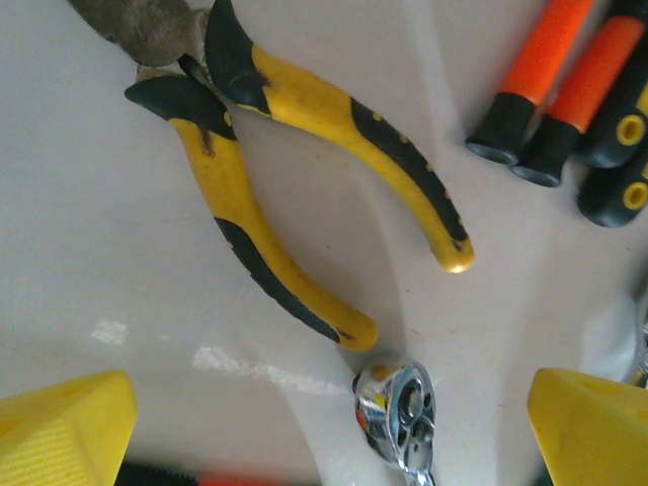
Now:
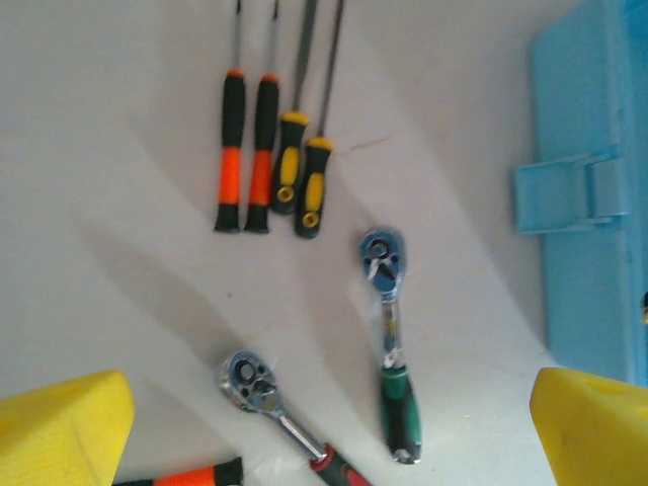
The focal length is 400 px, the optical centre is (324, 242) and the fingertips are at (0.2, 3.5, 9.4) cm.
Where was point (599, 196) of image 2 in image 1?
out of view
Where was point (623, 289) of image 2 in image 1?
out of view
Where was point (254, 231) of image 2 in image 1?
[535, 173]
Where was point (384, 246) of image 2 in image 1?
out of view
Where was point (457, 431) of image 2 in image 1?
out of view
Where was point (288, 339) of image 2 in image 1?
[470, 359]
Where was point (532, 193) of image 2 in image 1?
out of view
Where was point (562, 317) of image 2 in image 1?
out of view
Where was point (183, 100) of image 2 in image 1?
out of view
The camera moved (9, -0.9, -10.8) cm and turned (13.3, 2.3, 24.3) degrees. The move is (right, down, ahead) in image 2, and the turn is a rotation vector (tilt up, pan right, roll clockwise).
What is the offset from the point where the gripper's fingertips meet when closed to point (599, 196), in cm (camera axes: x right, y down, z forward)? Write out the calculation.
In image 1: out of view, so can't triangulate
Depth ≈ 23.3 cm
Right of the camera ≈ 16.3 cm
Down from the camera ≈ -2.7 cm
From the fingertips = (right, down, depth) − fingertips = (16.3, -2.7, 23.3) − (0.2, 3.5, 9.4) = (16.1, -6.2, 13.9) cm
Is that point where the fingertips would close? no
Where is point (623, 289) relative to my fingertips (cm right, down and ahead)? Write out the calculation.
In image 1: out of view, so can't triangulate
Depth ≈ 22.6 cm
Right of the camera ≈ 17.1 cm
Down from the camera ≈ 2.7 cm
From the fingertips = (right, down, depth) − fingertips = (17.1, 2.7, 22.6) − (0.2, 3.5, 9.4) = (16.9, -0.8, 13.2) cm
Is that point where the fingertips would close? no
